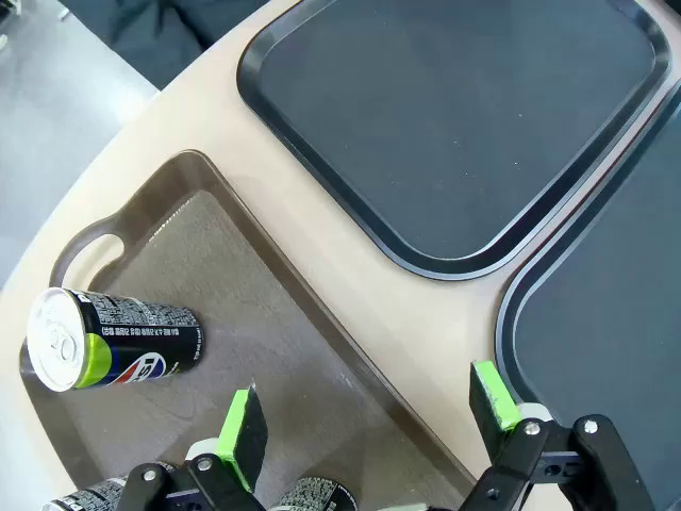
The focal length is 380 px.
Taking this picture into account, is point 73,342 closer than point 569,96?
Yes

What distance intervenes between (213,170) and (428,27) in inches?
7.98

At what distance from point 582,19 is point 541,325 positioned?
0.27 metres

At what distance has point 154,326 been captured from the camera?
200 millimetres

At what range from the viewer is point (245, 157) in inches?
10.49

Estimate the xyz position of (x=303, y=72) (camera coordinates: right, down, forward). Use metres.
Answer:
(-0.034, -0.155, 0.267)

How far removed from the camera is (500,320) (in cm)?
22.8

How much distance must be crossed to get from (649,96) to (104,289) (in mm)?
484

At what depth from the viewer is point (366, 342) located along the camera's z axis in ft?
0.79

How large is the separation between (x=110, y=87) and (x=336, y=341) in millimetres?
1425

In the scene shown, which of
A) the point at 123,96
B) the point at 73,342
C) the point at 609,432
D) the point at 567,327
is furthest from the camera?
the point at 123,96

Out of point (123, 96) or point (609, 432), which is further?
point (123, 96)

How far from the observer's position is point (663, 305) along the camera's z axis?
0.21 meters

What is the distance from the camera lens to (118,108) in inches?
42.76

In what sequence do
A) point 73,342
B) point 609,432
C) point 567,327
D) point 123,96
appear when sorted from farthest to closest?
point 123,96 > point 567,327 > point 73,342 > point 609,432

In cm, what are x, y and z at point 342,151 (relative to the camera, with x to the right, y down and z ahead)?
(-0.4, -8.5, 25.6)

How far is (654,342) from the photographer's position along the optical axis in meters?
0.21

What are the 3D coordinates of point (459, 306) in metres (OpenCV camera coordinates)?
(0.070, 0.020, 0.236)

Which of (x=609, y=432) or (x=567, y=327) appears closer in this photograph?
(x=609, y=432)

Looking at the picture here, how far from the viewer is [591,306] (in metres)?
0.22

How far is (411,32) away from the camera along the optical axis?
259 millimetres

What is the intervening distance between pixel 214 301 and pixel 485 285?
18.3 centimetres

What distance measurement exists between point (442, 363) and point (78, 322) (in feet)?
0.68
